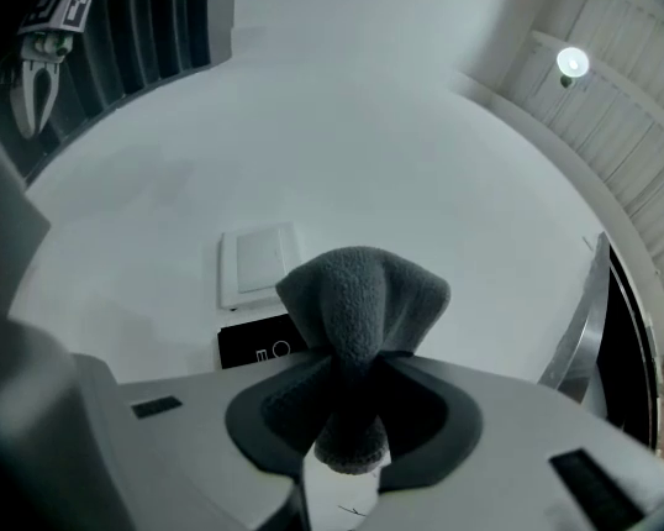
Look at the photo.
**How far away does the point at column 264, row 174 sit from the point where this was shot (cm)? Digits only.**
25.9

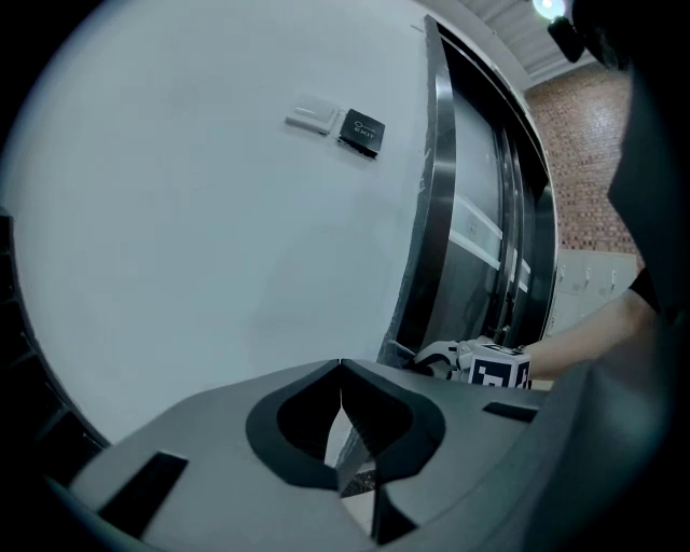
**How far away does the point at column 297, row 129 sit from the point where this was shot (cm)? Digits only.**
23.7

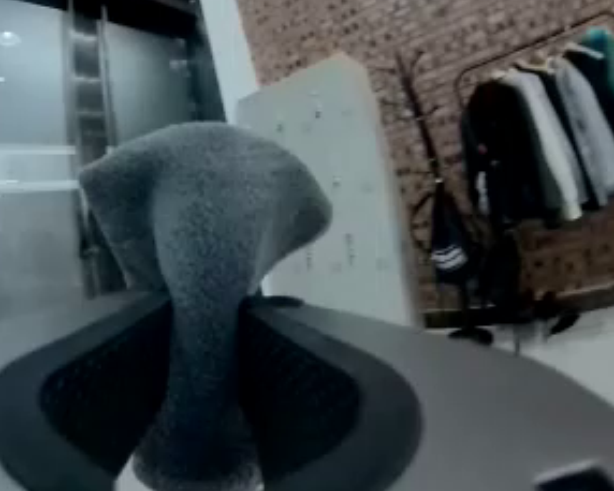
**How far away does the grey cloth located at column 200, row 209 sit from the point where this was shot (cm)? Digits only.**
9.9

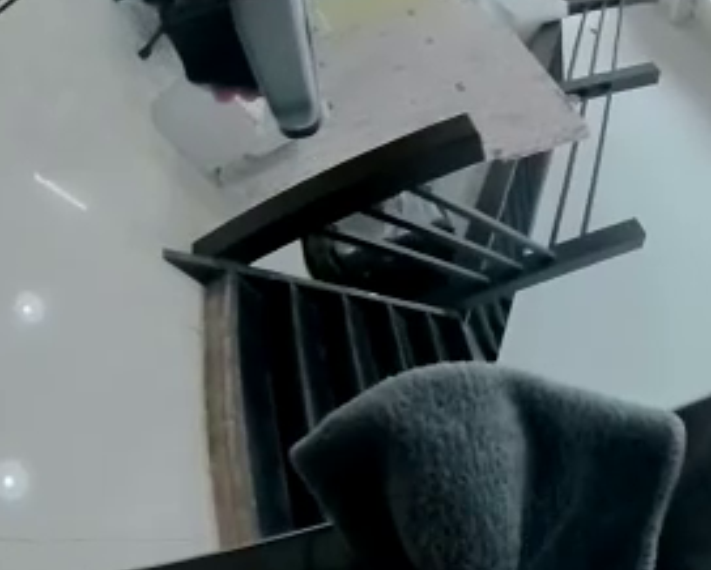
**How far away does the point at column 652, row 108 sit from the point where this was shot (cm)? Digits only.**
367.7

